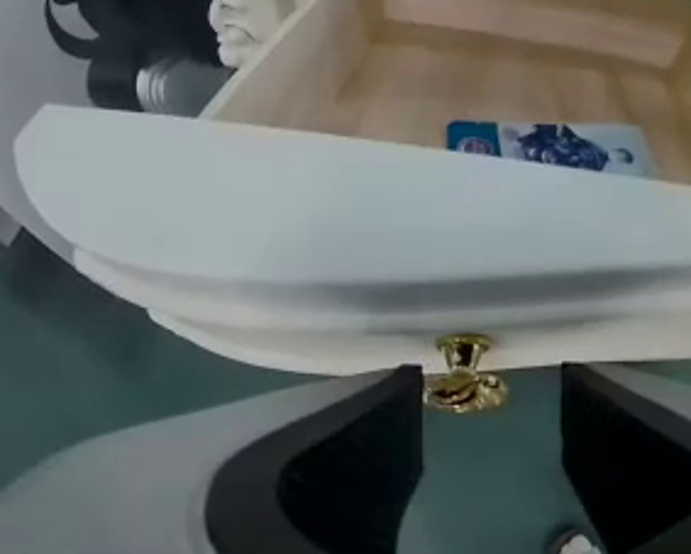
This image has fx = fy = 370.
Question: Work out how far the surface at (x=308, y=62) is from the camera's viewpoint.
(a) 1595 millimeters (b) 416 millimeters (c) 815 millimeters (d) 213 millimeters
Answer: d

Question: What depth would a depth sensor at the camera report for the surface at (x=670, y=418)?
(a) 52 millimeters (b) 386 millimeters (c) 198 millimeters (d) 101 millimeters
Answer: a

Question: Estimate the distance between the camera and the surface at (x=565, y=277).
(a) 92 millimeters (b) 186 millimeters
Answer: a

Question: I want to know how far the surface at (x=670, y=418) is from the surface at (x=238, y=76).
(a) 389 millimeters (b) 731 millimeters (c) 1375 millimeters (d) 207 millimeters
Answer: d

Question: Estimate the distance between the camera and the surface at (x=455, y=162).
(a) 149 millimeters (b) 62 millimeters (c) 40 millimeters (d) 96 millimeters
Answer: d

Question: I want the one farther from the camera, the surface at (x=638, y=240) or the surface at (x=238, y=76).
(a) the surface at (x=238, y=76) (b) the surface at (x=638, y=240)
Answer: a

